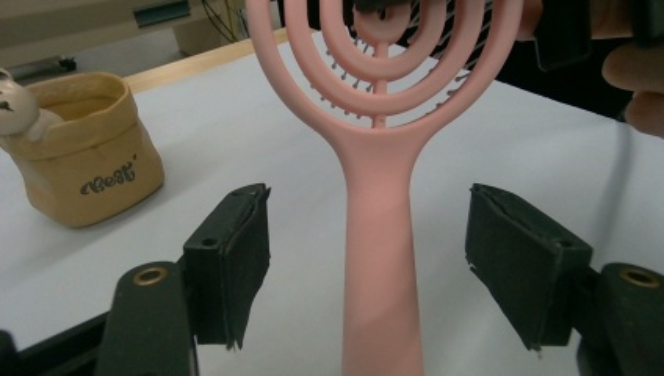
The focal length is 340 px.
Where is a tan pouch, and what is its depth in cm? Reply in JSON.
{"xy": [91, 168], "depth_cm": 20.9}
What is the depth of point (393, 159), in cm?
8.6
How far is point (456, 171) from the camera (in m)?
0.29
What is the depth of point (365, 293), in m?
0.09
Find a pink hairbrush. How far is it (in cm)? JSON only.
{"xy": [376, 149], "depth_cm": 8.6}
